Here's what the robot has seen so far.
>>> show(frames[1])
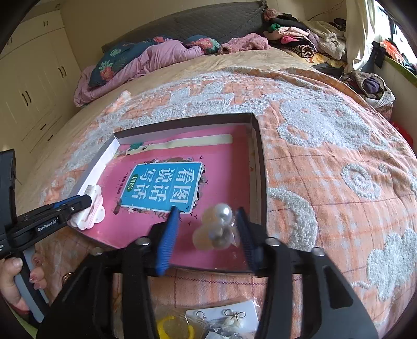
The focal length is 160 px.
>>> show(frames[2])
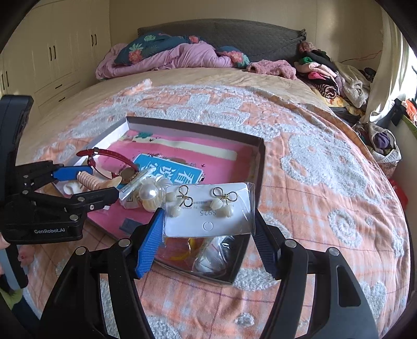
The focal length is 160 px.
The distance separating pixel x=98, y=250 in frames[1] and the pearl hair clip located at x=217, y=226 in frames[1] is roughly 78mm.
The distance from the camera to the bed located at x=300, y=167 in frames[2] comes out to 254mm.
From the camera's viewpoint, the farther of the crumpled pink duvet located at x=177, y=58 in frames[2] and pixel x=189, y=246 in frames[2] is the crumpled pink duvet located at x=177, y=58 in frames[2].
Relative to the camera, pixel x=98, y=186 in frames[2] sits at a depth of 147mm.
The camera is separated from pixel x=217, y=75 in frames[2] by 838mm.
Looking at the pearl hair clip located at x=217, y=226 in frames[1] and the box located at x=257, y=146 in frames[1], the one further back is the box.
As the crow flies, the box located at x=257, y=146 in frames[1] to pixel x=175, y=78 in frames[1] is 676mm.
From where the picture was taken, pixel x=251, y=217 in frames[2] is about 107mm away.
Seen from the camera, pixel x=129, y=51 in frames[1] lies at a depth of 1007mm.
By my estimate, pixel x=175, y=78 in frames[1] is 678mm from the camera.
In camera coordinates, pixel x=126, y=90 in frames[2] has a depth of 577mm.
